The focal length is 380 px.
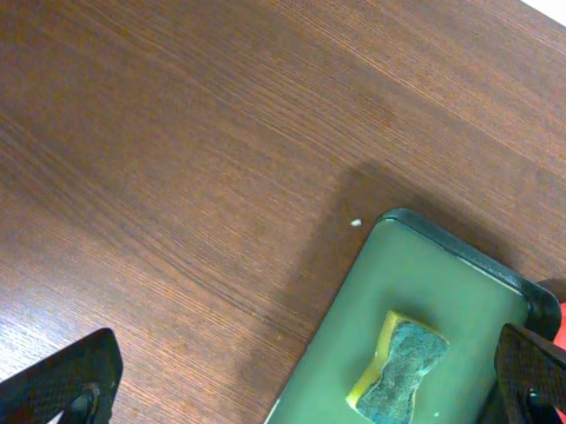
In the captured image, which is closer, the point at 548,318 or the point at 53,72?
the point at 548,318

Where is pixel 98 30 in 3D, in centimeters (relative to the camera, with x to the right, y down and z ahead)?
(-17.7, -17.6, 38.1)

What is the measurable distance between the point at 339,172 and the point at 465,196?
0.127 m

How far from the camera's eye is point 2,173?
1.205ft

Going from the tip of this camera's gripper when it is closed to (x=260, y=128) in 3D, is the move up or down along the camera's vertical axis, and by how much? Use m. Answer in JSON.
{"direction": "up", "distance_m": 0.114}

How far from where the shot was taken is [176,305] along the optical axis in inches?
14.03

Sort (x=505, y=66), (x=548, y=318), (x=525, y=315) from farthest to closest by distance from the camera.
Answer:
(x=505, y=66) → (x=525, y=315) → (x=548, y=318)

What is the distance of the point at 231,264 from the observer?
1.179ft

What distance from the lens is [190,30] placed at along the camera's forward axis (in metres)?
0.381

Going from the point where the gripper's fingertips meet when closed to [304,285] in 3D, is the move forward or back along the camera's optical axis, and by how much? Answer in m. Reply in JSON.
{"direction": "forward", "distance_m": 0.263}

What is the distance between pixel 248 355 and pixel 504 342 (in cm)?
29.5

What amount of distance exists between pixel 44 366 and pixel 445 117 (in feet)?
1.257

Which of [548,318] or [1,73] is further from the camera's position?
[1,73]

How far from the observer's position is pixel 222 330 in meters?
0.354

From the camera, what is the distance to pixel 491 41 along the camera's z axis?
1.244ft

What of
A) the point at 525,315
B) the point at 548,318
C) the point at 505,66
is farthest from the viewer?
the point at 505,66

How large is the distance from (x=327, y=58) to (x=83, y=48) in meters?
0.235

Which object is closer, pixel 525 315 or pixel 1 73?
pixel 525 315

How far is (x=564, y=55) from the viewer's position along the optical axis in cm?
37.8

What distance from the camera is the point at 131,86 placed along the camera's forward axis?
14.78 inches

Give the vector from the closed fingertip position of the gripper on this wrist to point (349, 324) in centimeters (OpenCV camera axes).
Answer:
(5.6, 7.1, 25.7)

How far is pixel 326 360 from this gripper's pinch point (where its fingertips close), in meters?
0.277

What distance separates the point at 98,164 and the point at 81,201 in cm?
3.8

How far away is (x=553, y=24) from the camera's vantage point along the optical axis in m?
0.381

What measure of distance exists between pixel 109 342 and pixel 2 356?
0.345 metres

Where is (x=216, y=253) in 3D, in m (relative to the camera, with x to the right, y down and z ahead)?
(-0.061, 0.039, 0.360)

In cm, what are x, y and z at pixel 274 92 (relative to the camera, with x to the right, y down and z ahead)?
(-0.8, -11.6, 37.5)
